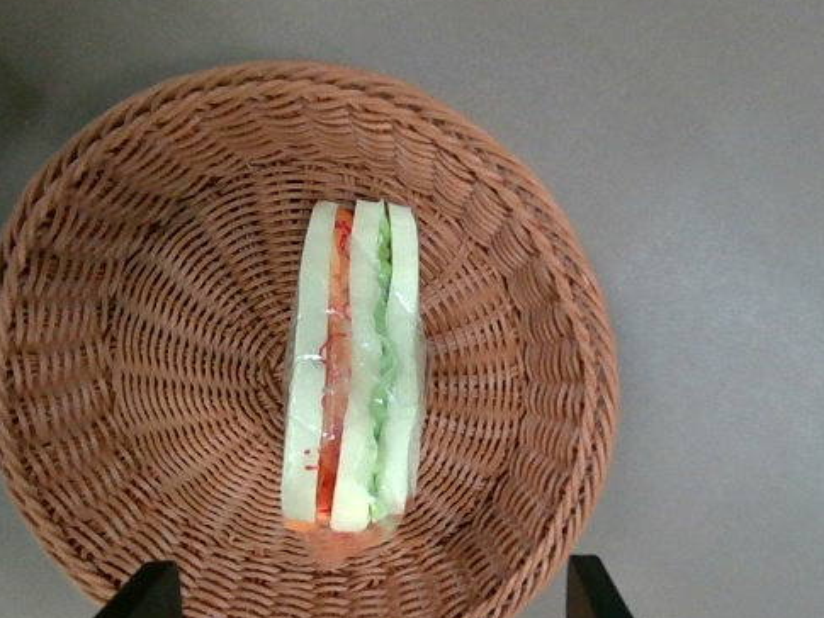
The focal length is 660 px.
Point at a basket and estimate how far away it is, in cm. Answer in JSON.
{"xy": [133, 325], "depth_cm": 33.6}
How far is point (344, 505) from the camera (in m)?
0.223
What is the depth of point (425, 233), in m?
0.318
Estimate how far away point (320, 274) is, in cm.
26.7
